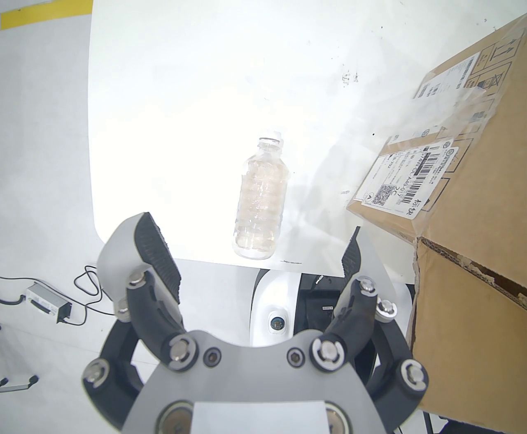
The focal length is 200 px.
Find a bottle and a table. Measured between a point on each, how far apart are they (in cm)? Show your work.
Bottle: at (259, 197), depth ≈ 27.1 cm
Table: at (173, 82), depth ≈ 29.1 cm
Offset in the image plane ≈ 22.4 cm
Depth offset = 29.1 - 27.1 = 2.0 cm
Straight-line distance = √(offset in the image plane² + depth offset²) = √(22.4² + 2.0²) = 22.5 cm
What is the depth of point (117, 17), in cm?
27.3
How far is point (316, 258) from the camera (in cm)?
33.9
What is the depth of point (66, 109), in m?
0.907
